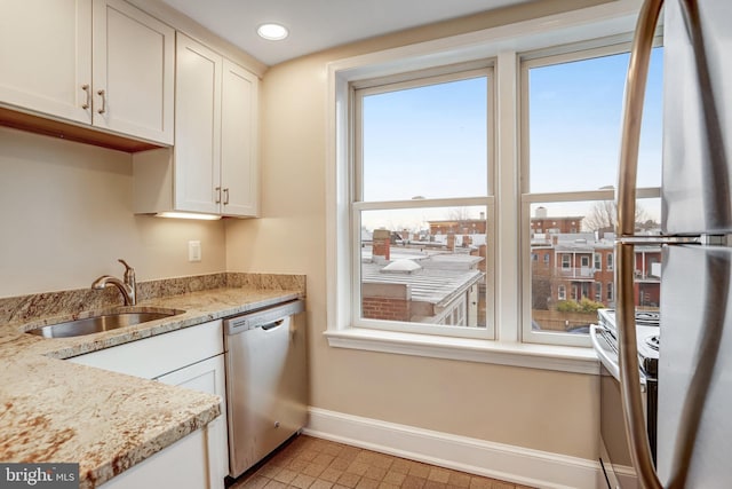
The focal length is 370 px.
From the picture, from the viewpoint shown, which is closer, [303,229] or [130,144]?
[130,144]

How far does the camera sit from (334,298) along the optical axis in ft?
7.44

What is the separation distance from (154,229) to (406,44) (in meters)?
1.78

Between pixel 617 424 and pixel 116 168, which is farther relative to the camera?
pixel 116 168

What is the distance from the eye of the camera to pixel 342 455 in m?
2.08

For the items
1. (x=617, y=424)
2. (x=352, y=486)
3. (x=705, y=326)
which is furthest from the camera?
(x=352, y=486)

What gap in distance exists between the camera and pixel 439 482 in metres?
1.84

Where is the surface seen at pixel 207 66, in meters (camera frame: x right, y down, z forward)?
(-0.88, -0.99, 2.08)

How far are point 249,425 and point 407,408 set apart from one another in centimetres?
84

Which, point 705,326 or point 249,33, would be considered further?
point 249,33

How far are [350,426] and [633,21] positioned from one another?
250 cm

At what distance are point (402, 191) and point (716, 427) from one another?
1.94 meters

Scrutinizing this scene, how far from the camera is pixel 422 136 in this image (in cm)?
223

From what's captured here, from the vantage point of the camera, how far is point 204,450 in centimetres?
71

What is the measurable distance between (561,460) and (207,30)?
9.34ft

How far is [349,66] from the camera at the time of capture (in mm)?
2201

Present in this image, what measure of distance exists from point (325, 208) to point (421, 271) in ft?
2.28

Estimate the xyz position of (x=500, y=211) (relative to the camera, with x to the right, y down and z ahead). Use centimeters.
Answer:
(71, -17, 197)

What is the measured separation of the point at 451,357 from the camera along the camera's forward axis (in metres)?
1.99

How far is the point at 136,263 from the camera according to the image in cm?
206

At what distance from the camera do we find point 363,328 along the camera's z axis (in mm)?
2340

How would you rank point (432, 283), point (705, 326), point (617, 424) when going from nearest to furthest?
1. point (705, 326)
2. point (617, 424)
3. point (432, 283)

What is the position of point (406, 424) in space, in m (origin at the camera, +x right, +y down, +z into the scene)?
(0.23, 1.01, 2.09)
